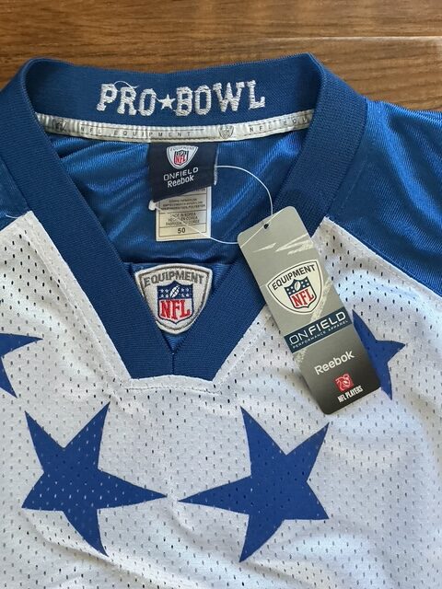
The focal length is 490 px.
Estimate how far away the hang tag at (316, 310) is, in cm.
35.5
